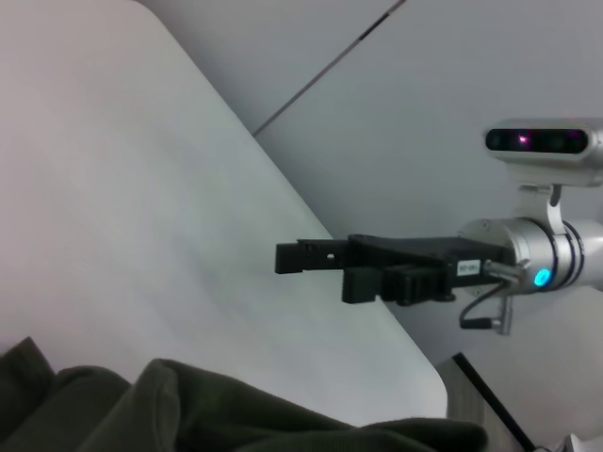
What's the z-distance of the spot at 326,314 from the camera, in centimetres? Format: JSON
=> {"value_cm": 57.1}
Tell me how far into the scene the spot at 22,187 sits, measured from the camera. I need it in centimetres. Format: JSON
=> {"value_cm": 36.7}
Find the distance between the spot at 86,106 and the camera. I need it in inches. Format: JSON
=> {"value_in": 18.6}
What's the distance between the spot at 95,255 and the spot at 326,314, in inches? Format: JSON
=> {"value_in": 10.2}
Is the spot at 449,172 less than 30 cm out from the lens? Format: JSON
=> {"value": false}
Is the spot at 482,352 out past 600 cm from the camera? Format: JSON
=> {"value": false}
